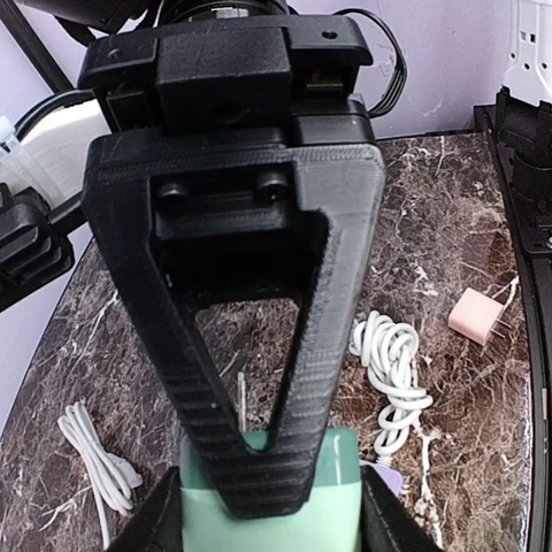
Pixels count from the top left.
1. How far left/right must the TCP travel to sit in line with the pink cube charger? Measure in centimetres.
19.3 centimetres to the right.
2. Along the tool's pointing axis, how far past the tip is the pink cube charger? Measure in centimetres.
About 22.8 centimetres.
